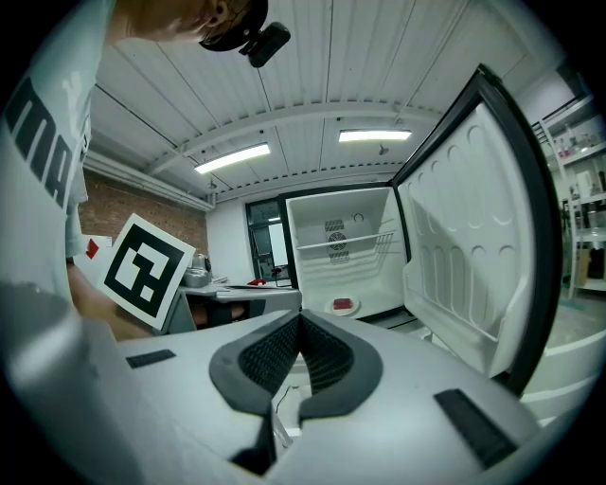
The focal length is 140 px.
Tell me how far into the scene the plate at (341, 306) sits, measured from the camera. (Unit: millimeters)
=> 500 millimeters
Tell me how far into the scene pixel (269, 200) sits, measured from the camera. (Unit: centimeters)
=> 384.9 centimeters
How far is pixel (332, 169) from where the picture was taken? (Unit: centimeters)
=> 338.9 centimeters
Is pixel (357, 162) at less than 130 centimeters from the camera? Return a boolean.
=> false
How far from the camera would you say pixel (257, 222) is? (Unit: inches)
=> 151.2 inches
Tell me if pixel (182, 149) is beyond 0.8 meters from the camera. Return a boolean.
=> true
